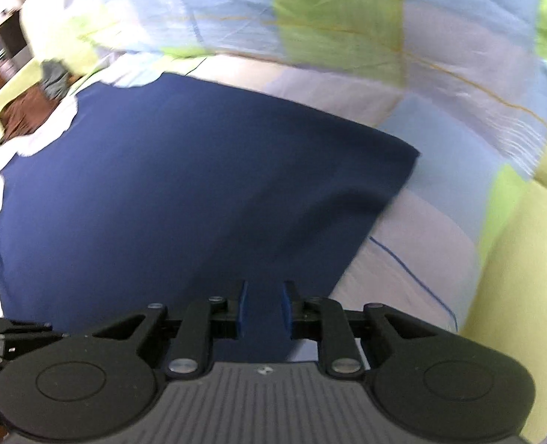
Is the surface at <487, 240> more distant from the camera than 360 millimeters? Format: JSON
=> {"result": false}
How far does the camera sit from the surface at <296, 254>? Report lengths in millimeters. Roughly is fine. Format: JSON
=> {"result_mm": 204}
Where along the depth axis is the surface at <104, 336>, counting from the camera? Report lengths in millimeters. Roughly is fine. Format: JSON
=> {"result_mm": 66}
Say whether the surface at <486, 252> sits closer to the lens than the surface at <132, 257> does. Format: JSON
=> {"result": true}
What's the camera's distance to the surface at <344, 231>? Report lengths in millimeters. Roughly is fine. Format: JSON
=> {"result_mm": 206}
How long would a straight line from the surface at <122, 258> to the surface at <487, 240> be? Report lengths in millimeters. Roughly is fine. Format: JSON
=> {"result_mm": 315}
